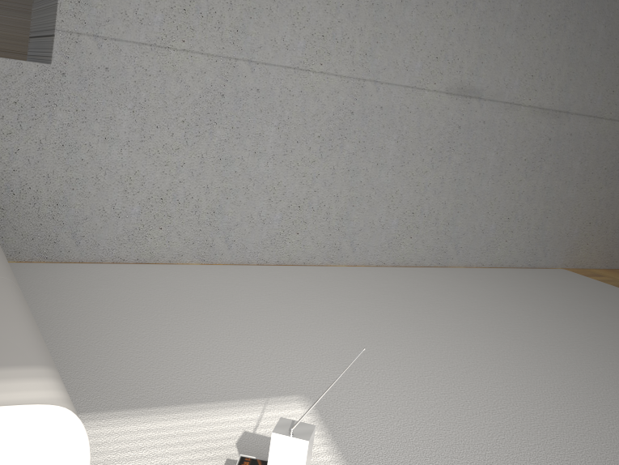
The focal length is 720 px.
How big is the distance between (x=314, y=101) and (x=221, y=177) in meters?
0.74

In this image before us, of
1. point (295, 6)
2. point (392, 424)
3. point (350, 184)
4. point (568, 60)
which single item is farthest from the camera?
point (568, 60)

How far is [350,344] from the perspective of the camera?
3.13 m

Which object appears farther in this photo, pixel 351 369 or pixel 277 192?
pixel 277 192

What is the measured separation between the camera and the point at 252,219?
423 centimetres

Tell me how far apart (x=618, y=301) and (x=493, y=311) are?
47.9 inches

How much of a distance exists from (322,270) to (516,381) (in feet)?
5.38

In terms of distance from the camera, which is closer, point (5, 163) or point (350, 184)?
point (5, 163)

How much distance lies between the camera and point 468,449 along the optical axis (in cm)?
232

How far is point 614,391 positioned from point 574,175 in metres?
2.79

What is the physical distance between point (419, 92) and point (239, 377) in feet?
8.70

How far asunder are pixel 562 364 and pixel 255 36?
91.2 inches

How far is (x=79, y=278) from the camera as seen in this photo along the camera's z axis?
11.5 feet

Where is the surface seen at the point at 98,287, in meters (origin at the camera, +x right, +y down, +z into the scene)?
(-1.00, 0.26, 3.39)

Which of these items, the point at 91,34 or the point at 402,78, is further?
the point at 402,78

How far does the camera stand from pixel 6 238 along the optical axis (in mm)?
3572

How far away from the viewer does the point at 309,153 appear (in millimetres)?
4321

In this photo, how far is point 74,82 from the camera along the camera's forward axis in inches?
140

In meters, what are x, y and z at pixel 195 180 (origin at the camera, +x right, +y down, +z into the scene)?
(-0.64, -0.29, 4.00)

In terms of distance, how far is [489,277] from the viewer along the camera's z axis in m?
4.92

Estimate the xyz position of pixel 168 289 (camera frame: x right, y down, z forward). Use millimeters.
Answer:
(-693, 278, 3535)

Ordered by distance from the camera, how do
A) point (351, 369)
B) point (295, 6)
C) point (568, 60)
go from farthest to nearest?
point (568, 60)
point (295, 6)
point (351, 369)

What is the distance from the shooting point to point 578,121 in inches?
212
